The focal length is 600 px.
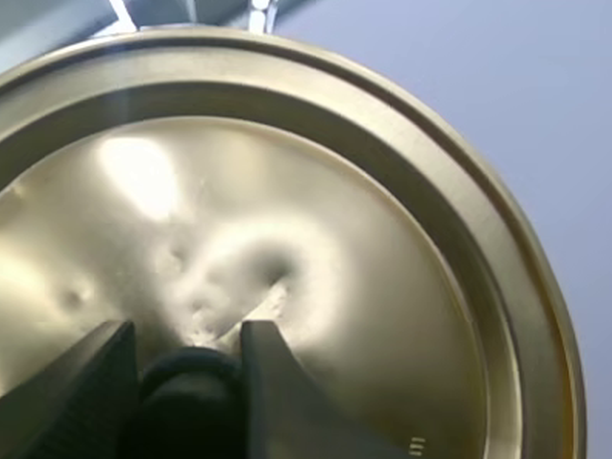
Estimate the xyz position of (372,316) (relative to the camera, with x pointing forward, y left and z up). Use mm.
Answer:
(146, -15, -21)

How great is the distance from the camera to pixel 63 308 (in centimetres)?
13.8

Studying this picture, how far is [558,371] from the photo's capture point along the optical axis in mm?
145

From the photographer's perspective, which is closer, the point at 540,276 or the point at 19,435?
the point at 19,435

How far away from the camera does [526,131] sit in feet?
1.298

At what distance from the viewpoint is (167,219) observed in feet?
0.466

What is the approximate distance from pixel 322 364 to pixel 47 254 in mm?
70

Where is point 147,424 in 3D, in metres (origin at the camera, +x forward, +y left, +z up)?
(0.110, 0.029, -0.036)

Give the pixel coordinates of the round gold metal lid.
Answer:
(335,216)

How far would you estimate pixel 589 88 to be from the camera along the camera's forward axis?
0.402 metres

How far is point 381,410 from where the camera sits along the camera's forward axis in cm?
14.3

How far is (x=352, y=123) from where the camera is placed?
146mm

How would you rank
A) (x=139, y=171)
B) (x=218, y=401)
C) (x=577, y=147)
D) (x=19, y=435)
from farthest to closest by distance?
(x=577, y=147), (x=139, y=171), (x=218, y=401), (x=19, y=435)

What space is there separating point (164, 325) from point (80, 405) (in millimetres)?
49

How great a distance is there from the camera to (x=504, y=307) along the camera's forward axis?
14.5 centimetres

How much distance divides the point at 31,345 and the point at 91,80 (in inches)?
2.54

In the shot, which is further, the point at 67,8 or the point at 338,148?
the point at 67,8

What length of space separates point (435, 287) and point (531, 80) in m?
0.303
